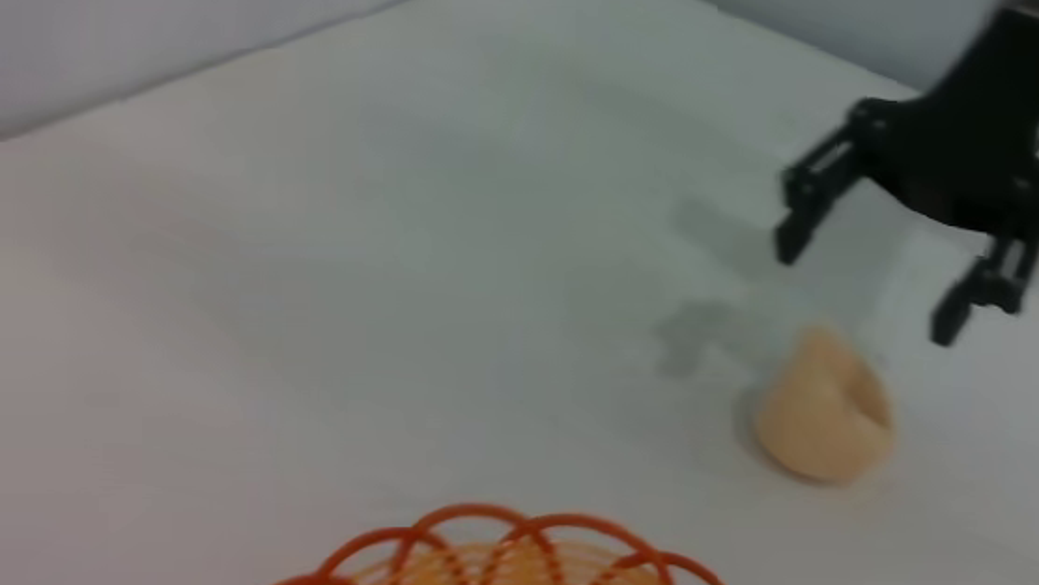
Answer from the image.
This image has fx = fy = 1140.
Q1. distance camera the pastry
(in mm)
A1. About 419 millimeters.

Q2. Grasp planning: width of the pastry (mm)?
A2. Close to 50 millimeters.

